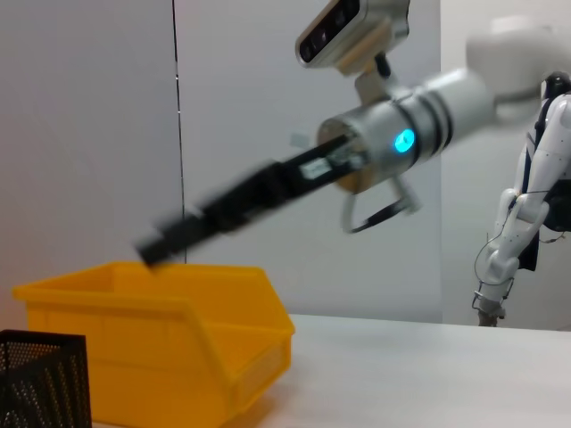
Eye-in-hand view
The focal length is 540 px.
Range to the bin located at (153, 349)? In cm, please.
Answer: I'd say 44.0 cm.
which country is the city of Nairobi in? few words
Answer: Kenya, in East Africa
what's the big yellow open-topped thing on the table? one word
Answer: Bin
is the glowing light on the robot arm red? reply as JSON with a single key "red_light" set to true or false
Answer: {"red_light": false}
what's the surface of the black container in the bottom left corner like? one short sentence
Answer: It has a fine mesh pattern with lots of small holes.
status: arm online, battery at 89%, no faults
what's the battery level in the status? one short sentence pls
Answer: The battery is at 89%.
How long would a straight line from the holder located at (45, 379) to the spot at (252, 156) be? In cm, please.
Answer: They're about 55.3 cm apart.
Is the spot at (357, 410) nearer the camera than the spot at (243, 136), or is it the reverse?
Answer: That's the spot at (357, 410).
